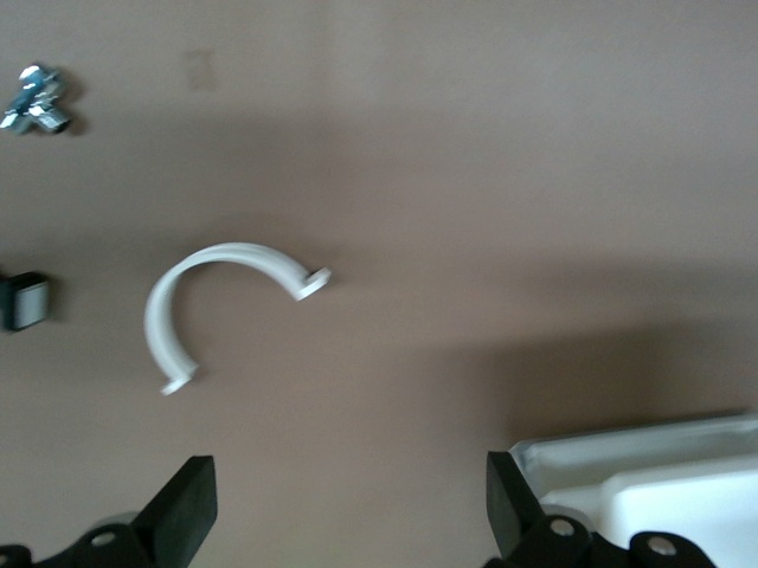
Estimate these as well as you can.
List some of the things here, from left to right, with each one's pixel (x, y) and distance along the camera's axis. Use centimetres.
small black box: [24, 297], 41.1 cm
white curved plastic piece: [179, 368], 44.8 cm
white plastic tray: [695, 481], 41.7 cm

